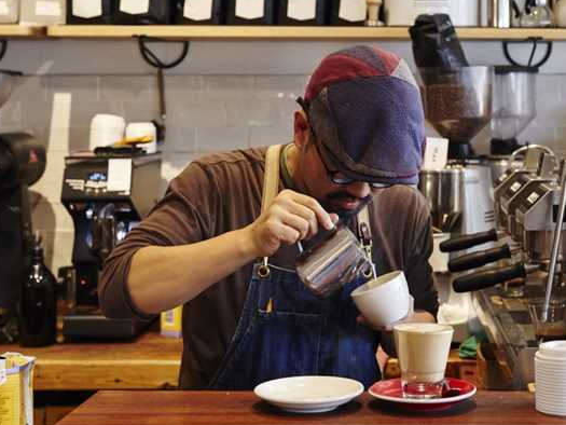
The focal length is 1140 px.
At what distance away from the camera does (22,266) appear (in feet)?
12.2

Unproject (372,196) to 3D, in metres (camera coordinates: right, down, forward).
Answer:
(0.17, -0.03, 2.22)

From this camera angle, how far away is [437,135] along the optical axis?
12.9 ft

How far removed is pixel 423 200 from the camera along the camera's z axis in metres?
2.43

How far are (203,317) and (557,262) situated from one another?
73 centimetres

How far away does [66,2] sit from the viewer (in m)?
3.83

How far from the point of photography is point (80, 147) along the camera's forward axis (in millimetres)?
4065

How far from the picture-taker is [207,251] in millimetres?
2014

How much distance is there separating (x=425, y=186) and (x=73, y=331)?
1.17 meters

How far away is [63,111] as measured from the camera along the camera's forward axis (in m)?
4.07

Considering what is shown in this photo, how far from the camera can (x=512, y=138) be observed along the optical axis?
3778 millimetres

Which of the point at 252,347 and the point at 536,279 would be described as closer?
the point at 252,347

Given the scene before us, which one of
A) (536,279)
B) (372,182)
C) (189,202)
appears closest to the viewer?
(372,182)

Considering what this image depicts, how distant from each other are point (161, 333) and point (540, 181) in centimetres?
170

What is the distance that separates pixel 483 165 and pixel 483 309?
0.68 metres

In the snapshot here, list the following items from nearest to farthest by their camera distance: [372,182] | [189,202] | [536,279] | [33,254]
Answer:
[372,182] < [189,202] < [536,279] < [33,254]

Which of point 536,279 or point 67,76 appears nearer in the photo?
point 536,279

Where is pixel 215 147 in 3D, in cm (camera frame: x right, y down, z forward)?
(-24, -23, 404)

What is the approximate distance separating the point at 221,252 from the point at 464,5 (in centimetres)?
196

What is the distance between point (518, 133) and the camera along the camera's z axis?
3835 mm

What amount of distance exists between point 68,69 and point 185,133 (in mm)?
477

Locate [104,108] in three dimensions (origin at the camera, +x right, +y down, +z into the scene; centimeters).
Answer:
(-63, -37, 406)

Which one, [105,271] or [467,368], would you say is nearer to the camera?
[105,271]
